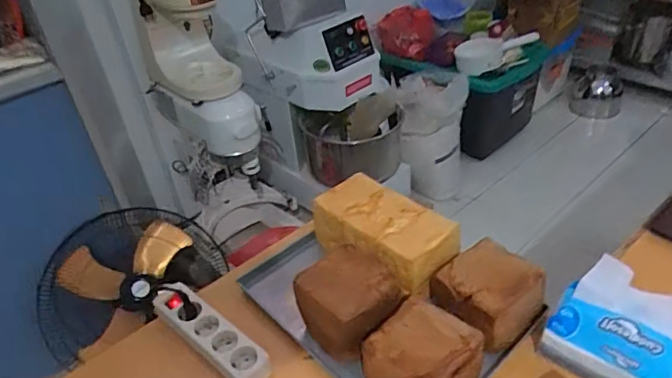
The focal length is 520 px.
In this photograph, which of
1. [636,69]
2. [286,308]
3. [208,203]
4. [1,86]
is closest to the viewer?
[286,308]

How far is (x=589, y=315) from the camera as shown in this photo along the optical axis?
65.9 centimetres

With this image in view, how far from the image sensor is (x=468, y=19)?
2281 millimetres

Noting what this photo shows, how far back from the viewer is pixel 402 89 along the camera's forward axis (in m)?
2.102

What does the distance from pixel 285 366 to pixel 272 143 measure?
1156 millimetres

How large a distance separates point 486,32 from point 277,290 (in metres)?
1.743

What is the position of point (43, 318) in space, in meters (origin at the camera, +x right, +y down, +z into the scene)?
(-0.741, 0.329, 1.312)

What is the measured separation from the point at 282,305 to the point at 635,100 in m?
2.220

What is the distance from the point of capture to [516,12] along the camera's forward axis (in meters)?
2.244

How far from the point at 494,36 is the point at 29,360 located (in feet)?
6.653

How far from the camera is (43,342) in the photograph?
1.300 meters

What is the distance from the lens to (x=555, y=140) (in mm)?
2349

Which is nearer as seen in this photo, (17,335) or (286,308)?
(286,308)

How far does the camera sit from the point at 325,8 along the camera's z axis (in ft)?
5.200

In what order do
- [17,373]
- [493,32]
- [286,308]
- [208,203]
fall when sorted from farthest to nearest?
[493,32] > [208,203] > [17,373] > [286,308]

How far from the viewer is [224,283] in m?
0.880

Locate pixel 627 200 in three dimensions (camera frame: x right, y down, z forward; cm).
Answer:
(117.4, 4.5, 208.5)

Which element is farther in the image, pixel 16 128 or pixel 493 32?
pixel 493 32

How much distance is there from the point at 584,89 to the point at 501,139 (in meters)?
0.618

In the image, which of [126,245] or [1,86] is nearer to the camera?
[1,86]

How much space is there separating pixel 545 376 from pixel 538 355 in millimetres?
28

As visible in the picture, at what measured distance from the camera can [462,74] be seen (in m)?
2.106

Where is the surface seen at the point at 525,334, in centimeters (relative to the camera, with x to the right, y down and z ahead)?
(26.8, 20.6, 73.1)
